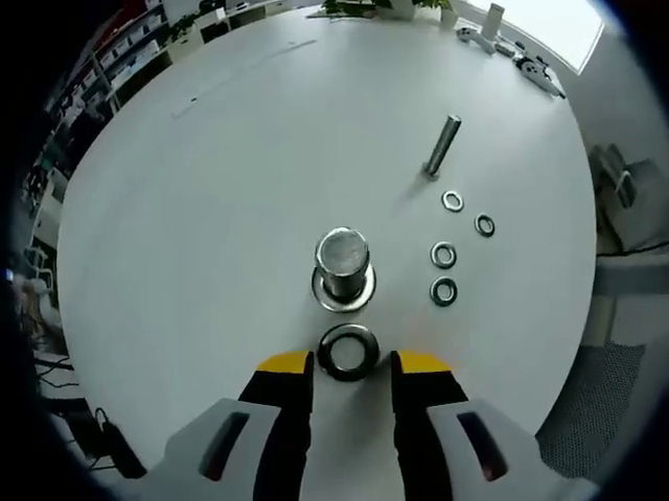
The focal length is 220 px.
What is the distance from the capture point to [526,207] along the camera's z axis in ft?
0.53

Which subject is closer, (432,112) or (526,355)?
(526,355)

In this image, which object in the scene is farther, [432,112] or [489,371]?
[432,112]

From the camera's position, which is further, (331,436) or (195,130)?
(195,130)

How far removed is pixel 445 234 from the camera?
15.0 centimetres

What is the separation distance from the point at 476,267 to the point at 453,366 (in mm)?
72

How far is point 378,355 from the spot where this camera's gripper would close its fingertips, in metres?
0.02

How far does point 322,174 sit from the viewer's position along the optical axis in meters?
0.16

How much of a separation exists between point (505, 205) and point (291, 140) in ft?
0.66

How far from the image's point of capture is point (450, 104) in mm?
203

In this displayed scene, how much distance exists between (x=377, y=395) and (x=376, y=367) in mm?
19

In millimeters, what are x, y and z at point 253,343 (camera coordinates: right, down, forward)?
(-63, 58, 126)

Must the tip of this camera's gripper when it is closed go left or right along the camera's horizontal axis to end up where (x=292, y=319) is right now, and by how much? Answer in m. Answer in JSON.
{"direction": "left", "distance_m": 0.034}

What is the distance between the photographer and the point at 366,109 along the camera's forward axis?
0.19 meters

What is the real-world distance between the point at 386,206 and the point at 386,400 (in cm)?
13.3

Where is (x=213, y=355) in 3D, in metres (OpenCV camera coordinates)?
(-0.095, 0.071, 0.121)

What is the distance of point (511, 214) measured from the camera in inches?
6.19

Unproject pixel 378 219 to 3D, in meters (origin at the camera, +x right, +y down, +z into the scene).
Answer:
(0.020, -0.024, 0.152)

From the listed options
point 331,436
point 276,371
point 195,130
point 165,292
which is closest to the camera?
point 276,371

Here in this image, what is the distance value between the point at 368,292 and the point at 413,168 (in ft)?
0.36

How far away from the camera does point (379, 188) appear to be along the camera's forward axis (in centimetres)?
16.0

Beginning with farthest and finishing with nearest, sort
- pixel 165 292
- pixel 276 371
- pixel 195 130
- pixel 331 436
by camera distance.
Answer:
1. pixel 195 130
2. pixel 165 292
3. pixel 331 436
4. pixel 276 371

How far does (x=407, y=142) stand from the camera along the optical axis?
0.18 metres

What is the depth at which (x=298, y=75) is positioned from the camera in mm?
218

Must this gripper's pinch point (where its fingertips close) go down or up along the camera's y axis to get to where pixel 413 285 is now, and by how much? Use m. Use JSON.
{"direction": "up", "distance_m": 0.030}

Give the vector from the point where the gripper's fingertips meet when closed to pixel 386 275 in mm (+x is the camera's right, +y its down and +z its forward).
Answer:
(26, -37, 16)

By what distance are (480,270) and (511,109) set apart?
0.993 feet
